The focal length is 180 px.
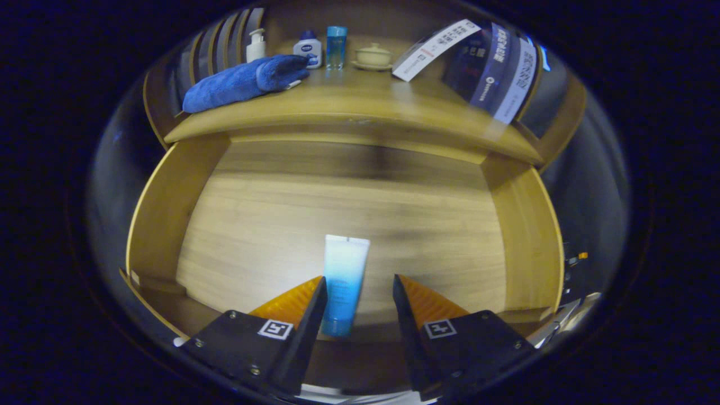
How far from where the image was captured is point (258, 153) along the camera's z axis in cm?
25.9

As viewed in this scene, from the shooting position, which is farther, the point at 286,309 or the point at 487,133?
the point at 487,133

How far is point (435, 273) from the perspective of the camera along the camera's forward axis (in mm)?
190

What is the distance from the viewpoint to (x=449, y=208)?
0.781ft

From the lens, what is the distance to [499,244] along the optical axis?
0.716 feet

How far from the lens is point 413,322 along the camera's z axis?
77 millimetres

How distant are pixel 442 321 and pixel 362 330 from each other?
129 millimetres

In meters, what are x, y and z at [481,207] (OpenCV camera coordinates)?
(0.182, -0.005, 0.246)

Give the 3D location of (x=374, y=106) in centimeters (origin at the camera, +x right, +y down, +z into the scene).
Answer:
(1.0, -11.7, 15.4)

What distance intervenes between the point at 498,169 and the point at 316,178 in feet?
0.960

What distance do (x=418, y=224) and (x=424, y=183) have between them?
0.078 metres

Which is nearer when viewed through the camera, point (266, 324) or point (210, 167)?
point (266, 324)

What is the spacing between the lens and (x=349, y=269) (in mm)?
174

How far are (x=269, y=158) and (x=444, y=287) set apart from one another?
0.321m

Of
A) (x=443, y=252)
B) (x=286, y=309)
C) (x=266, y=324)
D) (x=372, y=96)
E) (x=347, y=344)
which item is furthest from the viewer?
(x=443, y=252)

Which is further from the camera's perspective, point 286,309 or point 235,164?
point 235,164

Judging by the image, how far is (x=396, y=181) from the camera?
0.834 ft

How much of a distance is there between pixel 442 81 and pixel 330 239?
459mm

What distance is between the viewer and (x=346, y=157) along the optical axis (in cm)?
27.1

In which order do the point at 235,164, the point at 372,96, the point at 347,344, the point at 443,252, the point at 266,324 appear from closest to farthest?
the point at 266,324, the point at 347,344, the point at 372,96, the point at 443,252, the point at 235,164

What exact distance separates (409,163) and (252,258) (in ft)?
0.881

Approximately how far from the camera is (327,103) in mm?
151

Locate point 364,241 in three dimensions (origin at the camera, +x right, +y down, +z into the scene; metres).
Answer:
(0.001, 0.039, 0.198)
